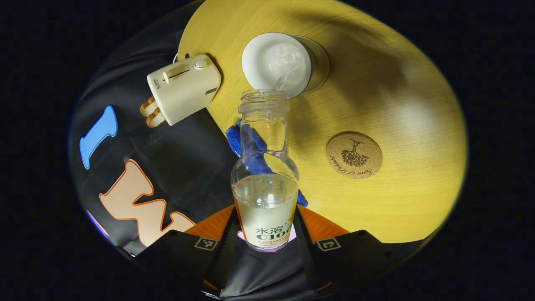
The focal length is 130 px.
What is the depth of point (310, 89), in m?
0.14
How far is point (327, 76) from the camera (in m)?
0.12
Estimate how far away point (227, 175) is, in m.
0.47
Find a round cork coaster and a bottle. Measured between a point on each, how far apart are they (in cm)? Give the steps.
Round cork coaster: at (353, 151), depth ≈ 16.1 cm
Bottle: at (264, 178), depth ≈ 9.0 cm
Gap in the image plane ≈ 12.5 cm
Depth gap = 16.1 − 9.0 = 7.1 cm
Total distance = √(gap in the image plane² + depth gap²) = √(12.5² + 7.1²) = 14.4 cm
